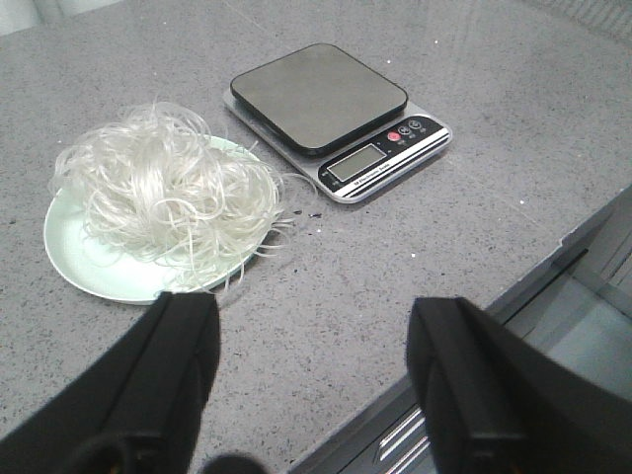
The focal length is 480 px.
How far is pixel 413,391 from me, looking through this camera?
354 millimetres
depth of pixel 513,194
437 millimetres
the depth at pixel 515,27?
642 millimetres
